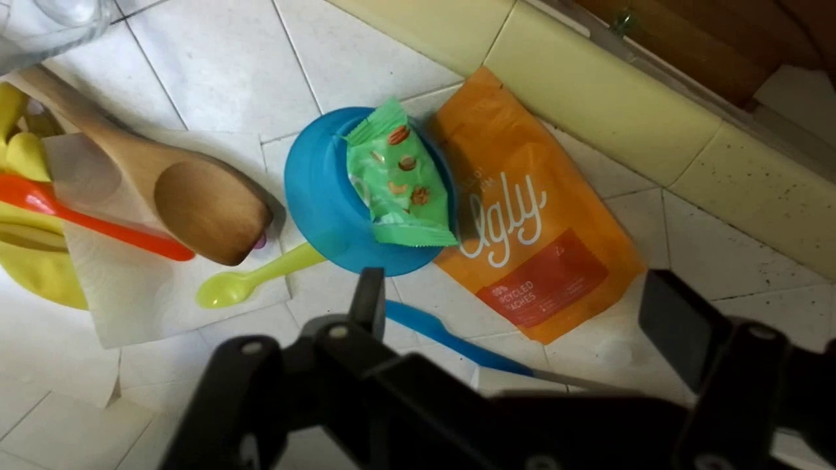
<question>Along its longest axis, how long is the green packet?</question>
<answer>9.4 cm</answer>
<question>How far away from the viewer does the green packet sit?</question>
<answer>29.7 cm</answer>
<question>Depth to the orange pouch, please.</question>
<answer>32.8 cm</answer>
